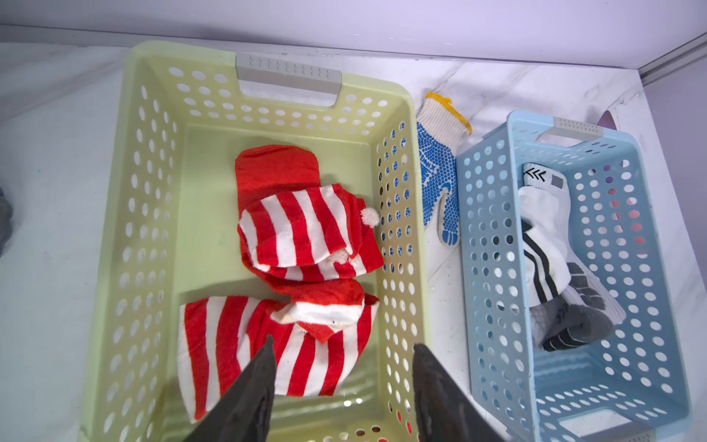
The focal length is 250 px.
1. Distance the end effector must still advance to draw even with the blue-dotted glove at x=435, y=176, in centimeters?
23.0 cm.
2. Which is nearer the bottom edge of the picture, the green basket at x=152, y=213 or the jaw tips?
The jaw tips.
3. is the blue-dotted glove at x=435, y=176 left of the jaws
No.
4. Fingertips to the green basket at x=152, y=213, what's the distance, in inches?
7.0 in.
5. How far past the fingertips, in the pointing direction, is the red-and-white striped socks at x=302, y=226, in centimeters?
12.4 cm.
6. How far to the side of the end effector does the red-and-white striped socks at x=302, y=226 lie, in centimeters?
3.9 cm to the left.
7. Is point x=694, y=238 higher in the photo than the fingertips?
Yes.
